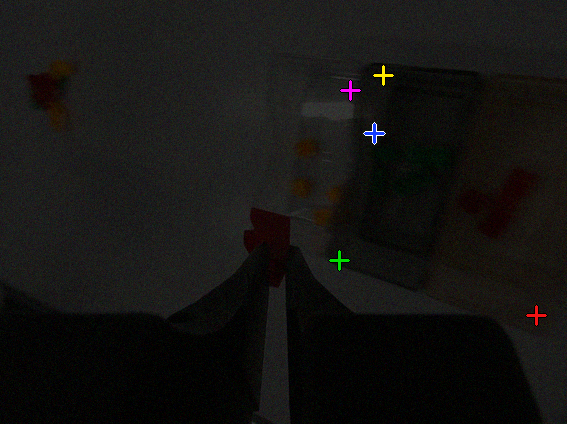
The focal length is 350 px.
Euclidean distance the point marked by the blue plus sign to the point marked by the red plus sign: 18.8 cm
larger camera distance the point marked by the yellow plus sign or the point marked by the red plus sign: The point marked by the yellow plus sign
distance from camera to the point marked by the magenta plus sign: 32.3 cm
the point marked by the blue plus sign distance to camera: 32.0 cm
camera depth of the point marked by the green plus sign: 29.1 cm
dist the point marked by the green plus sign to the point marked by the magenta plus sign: 15.8 cm
